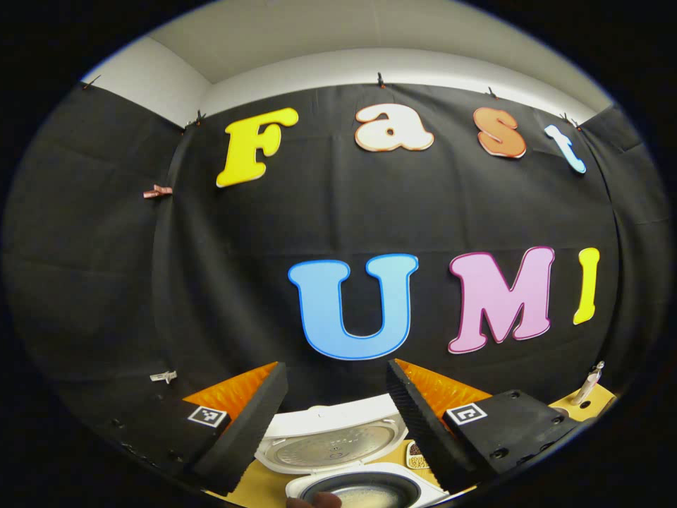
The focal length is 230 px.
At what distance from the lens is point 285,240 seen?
580 mm

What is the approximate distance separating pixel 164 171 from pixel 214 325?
0.683 meters

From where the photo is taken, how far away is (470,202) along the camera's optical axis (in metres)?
0.520

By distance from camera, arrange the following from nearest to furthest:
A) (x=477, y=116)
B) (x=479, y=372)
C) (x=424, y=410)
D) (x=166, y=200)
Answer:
(x=424, y=410) → (x=479, y=372) → (x=477, y=116) → (x=166, y=200)

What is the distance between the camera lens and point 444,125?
21.78 inches

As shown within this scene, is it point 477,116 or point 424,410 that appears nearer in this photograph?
point 424,410

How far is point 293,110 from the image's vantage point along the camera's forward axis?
644 mm

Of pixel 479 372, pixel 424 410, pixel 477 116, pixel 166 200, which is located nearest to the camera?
pixel 424 410

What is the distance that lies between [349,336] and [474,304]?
333mm

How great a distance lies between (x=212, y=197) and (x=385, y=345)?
27.96 inches

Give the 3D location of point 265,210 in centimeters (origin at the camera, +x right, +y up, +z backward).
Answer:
(-20.4, 14.0, -60.0)

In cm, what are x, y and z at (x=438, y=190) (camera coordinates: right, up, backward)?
(26.7, 19.2, -54.1)

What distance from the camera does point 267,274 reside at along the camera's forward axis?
1.884ft

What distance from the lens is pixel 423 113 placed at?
1.882 feet

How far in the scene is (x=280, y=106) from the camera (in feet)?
2.163

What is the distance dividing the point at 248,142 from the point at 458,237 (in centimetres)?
73.0

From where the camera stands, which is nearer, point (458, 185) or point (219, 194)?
point (458, 185)

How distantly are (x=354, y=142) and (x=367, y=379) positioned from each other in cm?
74.8

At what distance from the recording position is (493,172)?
503mm

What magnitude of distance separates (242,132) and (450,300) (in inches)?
35.62

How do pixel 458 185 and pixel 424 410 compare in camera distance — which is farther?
pixel 458 185

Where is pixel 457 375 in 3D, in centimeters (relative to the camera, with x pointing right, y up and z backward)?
(32.4, -36.5, -46.2)

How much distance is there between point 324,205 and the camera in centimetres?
58.0
